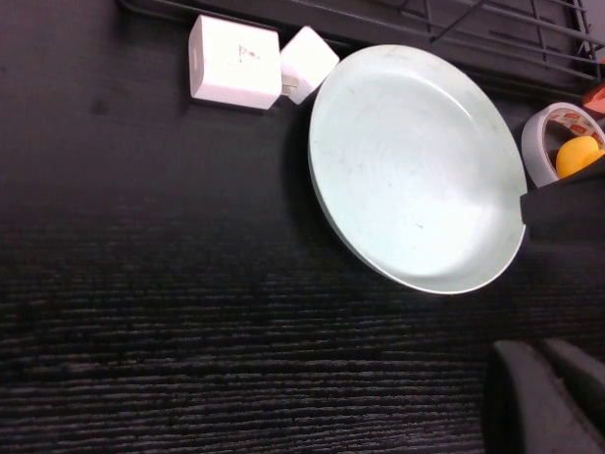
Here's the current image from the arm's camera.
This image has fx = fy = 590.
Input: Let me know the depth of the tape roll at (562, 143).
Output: 539 mm.
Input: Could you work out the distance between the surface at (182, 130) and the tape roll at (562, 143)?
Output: 349 mm.
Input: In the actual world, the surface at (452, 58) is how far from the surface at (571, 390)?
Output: 452 mm.
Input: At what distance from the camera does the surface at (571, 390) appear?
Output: 92 mm.
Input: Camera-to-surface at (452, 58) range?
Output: 503 mm.
